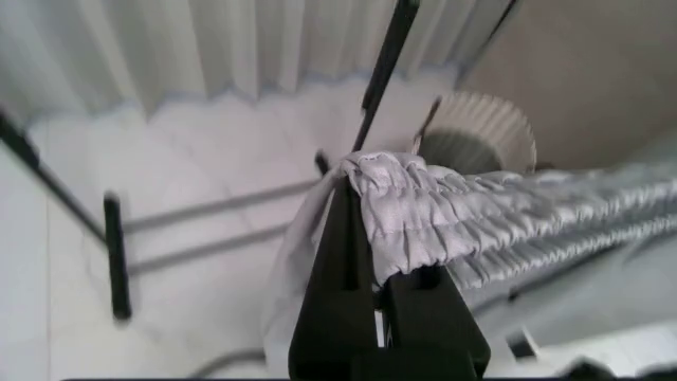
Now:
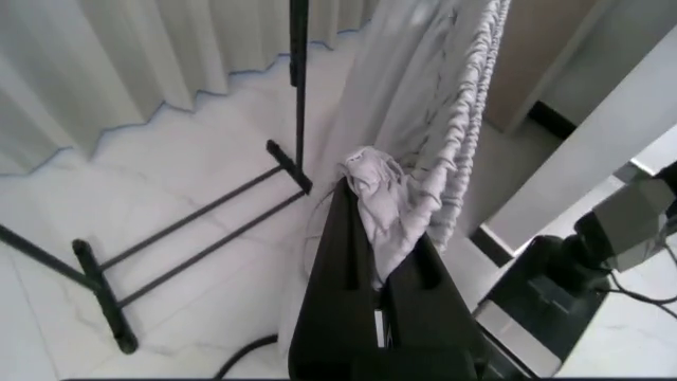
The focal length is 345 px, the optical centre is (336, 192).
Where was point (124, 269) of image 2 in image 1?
[143, 238]
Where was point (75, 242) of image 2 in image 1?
[107, 193]
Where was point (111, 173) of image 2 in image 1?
[162, 138]
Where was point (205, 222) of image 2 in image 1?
[233, 215]
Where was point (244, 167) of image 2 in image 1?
[288, 171]
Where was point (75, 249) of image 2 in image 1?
[105, 200]
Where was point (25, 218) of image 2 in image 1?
[72, 158]
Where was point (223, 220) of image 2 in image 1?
[251, 218]
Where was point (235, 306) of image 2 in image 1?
[235, 310]
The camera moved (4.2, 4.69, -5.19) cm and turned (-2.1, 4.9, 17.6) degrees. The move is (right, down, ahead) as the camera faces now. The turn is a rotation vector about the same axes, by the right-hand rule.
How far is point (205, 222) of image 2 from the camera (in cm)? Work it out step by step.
Match in image 1: (233, 215)
Lens distortion: small
Without the rotation = (233, 215) rotated by (2.1, -4.9, -17.6) degrees = (211, 238)
Shift in y = 238 - 222 = 16 px
Pixels from centre = 238 - 192 = 46 px
Depth = (focal length * move down - pixels from centre * move ahead) / shift = (345 * 4.69 - 46 * (-5.19)) / 16 = (1618.05 - (-238.74)) / 16 = 1856.79 / 16 = 116.0 cm
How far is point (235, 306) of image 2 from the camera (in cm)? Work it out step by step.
Match in image 1: (235, 310)
Lens distortion: small
Without the rotation = (235, 310) rotated by (2.1, -4.9, -17.6) degrees = (244, 329)
Shift in y = 329 - 306 = 23 px
Pixels from centre = 329 - 192 = 137 px
Depth = (focal length * move down - pixels from centre * move ahead) / shift = (345 * 4.69 - 137 * (-5.19)) / 23 = (1618.05 - (-711.03)) / 23 = 2329.08 / 23 = 101.3 cm
